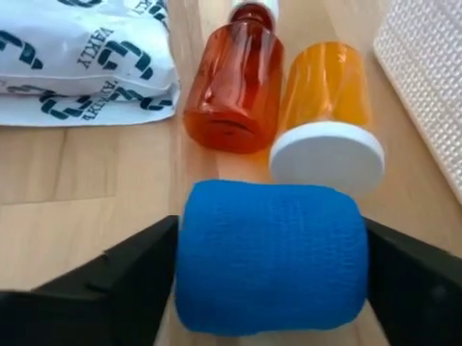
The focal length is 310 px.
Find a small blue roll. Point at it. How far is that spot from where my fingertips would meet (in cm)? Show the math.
Where the fingertips would meet: at (262, 227), depth ≈ 10.9 cm
Small blue roll: at (272, 267), depth ≈ 7.9 cm
Ahead = object depth - fingertip depth = 7.9 - 10.9 = -3.0 cm
Right of the fingertips ≈ 0.0 cm
Down from the fingertips ≈ 0.5 cm
Distance = sqrt(ahead^2 + right^2 + down^2) = sqrt((-3.0)^2 + 0.0^2 + 0.5^2) = 3.0 cm
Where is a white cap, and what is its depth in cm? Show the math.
Pixel: (325, 154)
Opposite edges: (273, 145), (384, 165)
Size in the image = sqrt((384 - 273)^2 + (165 - 145)^2) = 113 px
True size ≈ 4.2 cm
Distance from the camera = focal length * true size / size in the image = 310 * 4.2 / 113 = 11.5 cm
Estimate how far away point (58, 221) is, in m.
0.129
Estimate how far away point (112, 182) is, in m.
0.140
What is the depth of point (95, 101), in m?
0.158
